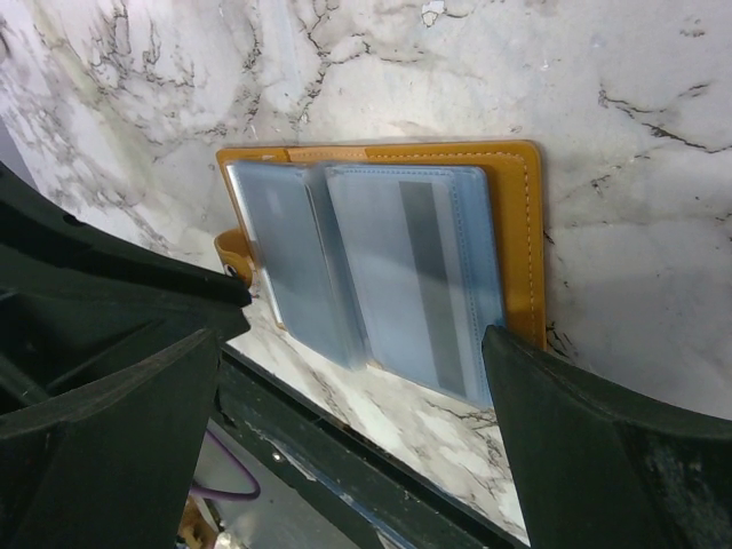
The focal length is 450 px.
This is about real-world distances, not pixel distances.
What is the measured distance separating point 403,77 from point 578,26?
51 millimetres

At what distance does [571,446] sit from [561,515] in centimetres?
1.7

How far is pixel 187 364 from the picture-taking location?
11.8 cm

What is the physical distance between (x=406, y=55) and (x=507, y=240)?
0.061 meters

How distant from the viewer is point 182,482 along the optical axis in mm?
115

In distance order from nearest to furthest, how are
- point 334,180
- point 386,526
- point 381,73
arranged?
point 381,73 < point 334,180 < point 386,526

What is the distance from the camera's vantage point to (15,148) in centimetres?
55.3

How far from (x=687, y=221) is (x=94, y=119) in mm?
357

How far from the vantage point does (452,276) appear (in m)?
0.145

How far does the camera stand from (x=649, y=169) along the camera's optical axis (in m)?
0.103

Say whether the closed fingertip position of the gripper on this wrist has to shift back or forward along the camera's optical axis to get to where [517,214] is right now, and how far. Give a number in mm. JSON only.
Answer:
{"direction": "back", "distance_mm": 25}

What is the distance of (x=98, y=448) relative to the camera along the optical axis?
0.080 m

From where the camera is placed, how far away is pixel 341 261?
0.601ft

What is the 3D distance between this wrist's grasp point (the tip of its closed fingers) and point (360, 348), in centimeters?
5.2

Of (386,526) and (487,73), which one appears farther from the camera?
(386,526)

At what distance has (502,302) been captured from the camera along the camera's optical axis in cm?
13.9

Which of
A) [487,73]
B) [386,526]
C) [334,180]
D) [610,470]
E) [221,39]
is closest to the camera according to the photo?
[610,470]

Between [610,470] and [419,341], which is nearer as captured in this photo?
[610,470]

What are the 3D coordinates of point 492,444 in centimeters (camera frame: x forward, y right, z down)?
(18.9, 5.2, 7.0)

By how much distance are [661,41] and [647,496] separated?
0.086 m

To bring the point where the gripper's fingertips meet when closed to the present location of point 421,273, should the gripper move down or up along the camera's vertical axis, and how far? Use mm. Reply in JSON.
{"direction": "up", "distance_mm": 21}

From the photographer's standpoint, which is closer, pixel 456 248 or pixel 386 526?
pixel 456 248

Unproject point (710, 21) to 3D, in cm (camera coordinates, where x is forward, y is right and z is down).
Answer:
(8.4, 6.5, -4.9)

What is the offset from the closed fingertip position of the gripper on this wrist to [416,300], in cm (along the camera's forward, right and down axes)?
(1.4, 2.3, -1.1)

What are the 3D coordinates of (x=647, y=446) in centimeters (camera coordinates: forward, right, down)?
(6.1, 3.8, 2.3)

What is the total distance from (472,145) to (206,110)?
145mm

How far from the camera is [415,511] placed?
0.272 metres
